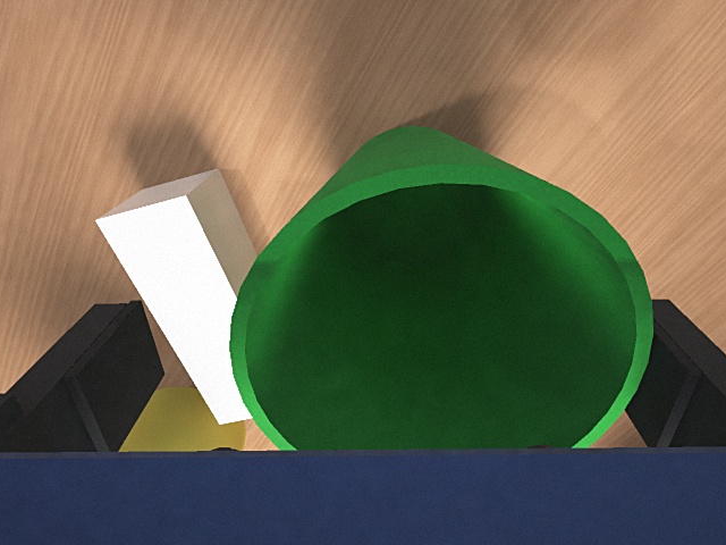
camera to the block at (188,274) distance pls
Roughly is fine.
approx. 0.16 m
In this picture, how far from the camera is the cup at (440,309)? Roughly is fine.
approx. 0.16 m
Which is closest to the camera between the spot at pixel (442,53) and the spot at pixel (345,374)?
the spot at pixel (345,374)
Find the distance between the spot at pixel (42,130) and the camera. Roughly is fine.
approx. 0.17 m
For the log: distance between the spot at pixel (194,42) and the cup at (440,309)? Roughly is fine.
approx. 0.12 m
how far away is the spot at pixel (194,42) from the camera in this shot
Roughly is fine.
approx. 0.15 m
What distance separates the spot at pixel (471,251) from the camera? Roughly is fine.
approx. 0.17 m
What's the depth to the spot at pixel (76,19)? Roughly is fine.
approx. 0.15 m
